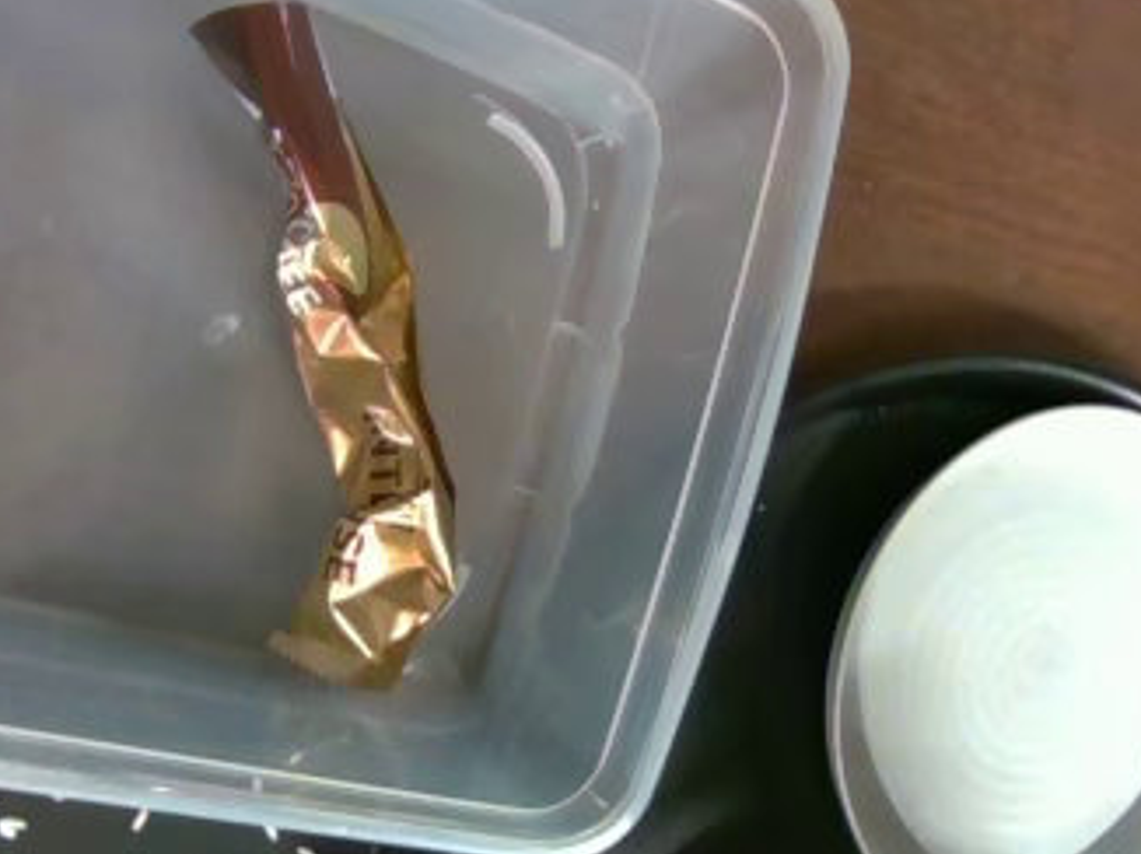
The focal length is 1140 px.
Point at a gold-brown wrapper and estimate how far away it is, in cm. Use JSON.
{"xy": [383, 589], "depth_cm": 27.7}
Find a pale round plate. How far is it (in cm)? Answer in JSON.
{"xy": [1051, 677], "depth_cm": 39.9}
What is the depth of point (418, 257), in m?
0.30
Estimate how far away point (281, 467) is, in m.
0.29
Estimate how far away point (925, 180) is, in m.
0.37
